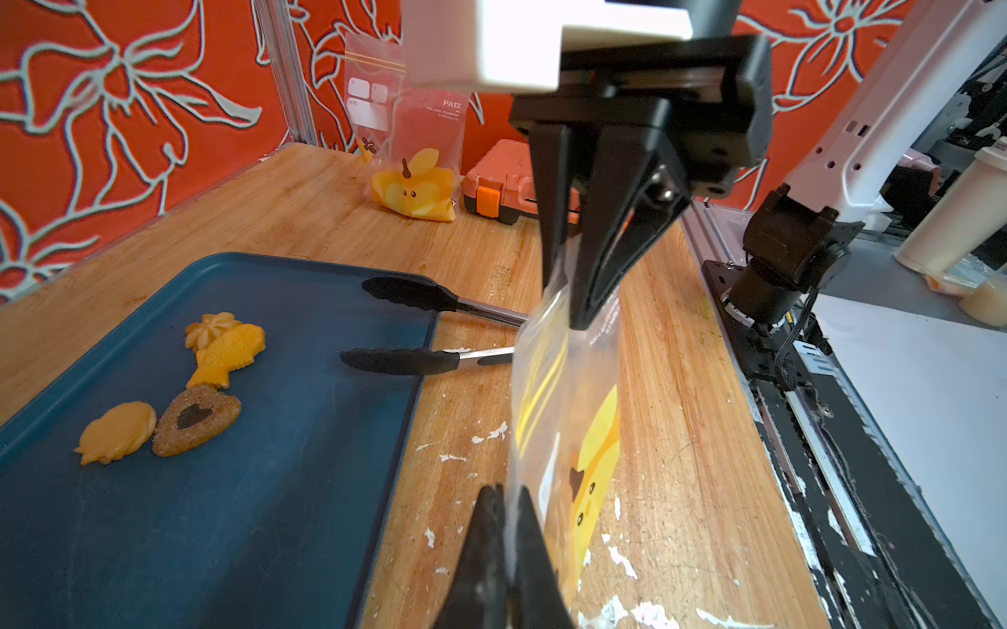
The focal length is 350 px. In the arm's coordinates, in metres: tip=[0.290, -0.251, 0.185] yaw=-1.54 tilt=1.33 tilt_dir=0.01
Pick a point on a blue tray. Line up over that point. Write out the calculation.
Blue tray: at (273, 489)
Where the gripper would land: (510, 503)
Gap right in the picture ≈ -0.150 m
Gap up in the picture ≈ 0.066 m
Picture right, in the arm's axes = (cos(yaw), sin(yaw)) = (cos(-1.54), sin(-1.54)) = (0.031, -1.000)
Picture up, in the arm's axes = (-sin(yaw), cos(yaw)) = (1.000, 0.031)
Move = gap right · picture right + gap up · picture up = -0.150 · (0.031, -1.000) + 0.066 · (1.000, 0.031) = (0.061, 0.152) m
Target = tip + move = (0.290, -0.251) + (0.061, 0.152) = (0.351, -0.099) m
Distance to move = √(0.061² + 0.152²) = 0.164 m
Lined up to begin with (within 0.02 m)? 0.164 ≥ 0.02, so no
